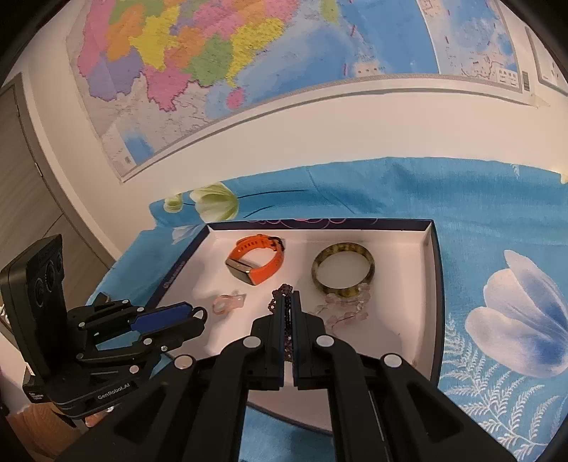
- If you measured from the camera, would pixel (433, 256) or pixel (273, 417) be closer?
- Weighing pixel (433, 256) against pixel (273, 417) for camera distance, the nearer is pixel (273, 417).
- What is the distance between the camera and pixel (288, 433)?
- Pixel (288, 433) appears at a camera distance of 11.5 cm.
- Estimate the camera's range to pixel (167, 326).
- From the viewpoint of this photo, pixel (167, 326) is 14.0 cm away.
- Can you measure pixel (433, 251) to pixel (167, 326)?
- Taking depth into account, pixel (433, 251) and pixel (167, 326) are 23.0 cm apart.
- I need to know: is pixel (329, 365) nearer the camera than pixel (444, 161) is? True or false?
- True
